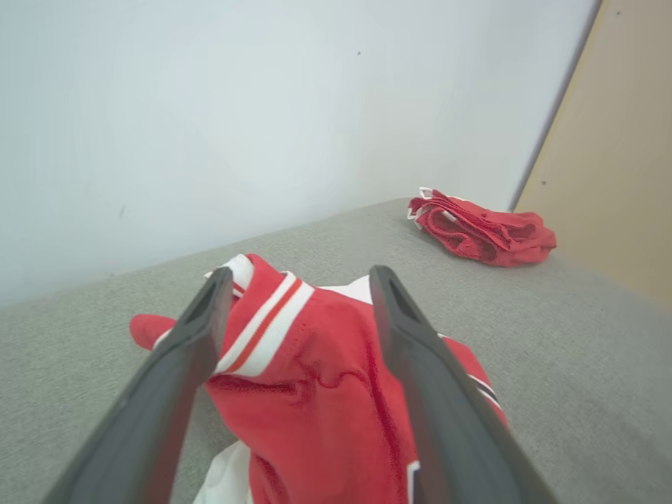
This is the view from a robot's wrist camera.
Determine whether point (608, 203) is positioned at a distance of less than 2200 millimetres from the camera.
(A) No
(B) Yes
B
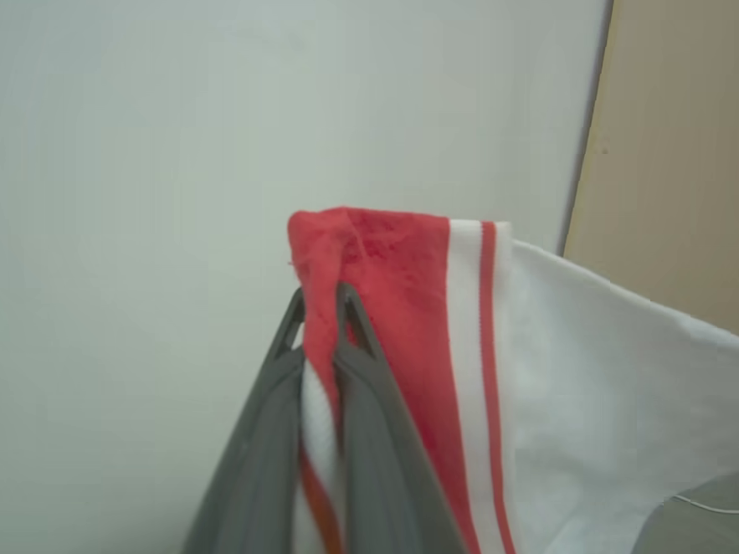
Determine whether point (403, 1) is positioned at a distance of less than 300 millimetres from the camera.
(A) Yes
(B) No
B
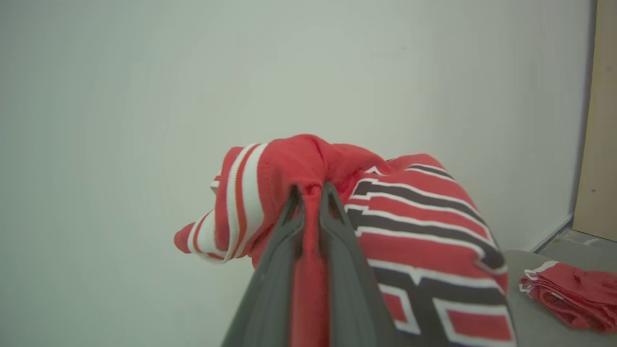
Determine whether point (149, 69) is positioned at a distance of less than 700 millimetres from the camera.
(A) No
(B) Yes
B
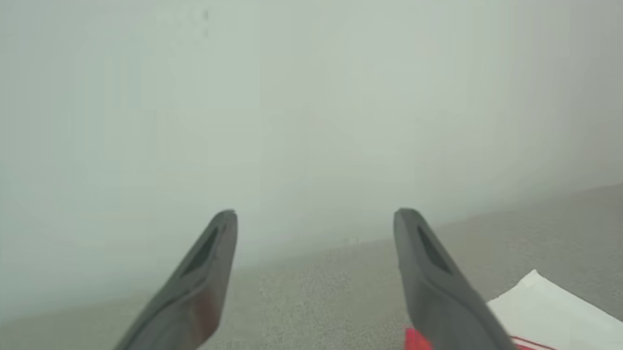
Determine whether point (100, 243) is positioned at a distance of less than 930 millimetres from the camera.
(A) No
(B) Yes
B
